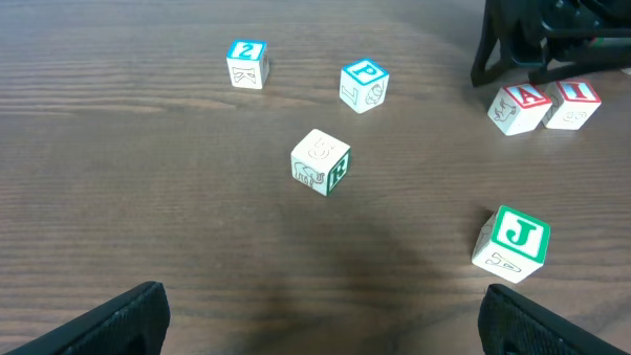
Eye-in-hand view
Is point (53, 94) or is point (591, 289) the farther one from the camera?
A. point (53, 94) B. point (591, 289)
A
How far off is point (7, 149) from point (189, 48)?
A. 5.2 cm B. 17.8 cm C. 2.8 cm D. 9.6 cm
B
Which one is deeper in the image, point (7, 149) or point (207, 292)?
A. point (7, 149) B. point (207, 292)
A
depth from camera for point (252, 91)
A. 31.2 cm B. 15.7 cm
A
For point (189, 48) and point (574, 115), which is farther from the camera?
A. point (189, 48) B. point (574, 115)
A
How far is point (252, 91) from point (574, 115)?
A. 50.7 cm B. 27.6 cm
B
